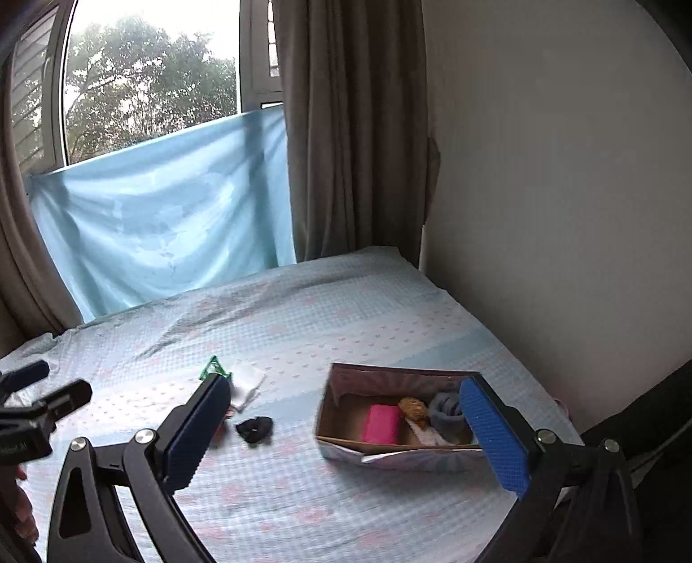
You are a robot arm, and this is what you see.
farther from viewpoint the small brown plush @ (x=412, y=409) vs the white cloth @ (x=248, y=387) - the white cloth
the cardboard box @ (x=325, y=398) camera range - 443 millimeters
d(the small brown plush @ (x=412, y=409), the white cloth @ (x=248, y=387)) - 353 millimeters
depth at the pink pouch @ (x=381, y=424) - 445 millimeters
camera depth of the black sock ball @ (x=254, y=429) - 459 millimeters
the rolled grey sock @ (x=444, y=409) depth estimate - 450 millimeters
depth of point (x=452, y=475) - 375 millimeters
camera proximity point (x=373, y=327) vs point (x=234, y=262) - point (x=373, y=327)
